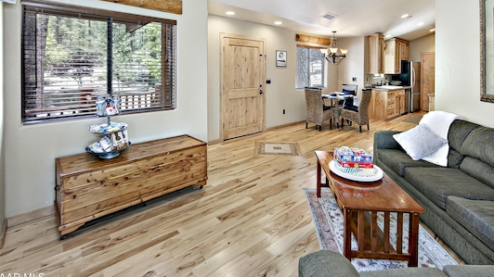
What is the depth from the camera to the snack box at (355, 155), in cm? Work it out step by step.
Opposite edges: (333, 156), (372, 156)
Physical size across the line of sight ≈ 32.3 cm
Apparent size = 372 − 333 = 39 px
Focal length ≈ 250 px
Distance = focal length × physical size / apparent size = 250 × 32.3 / 39 = 207.1 cm
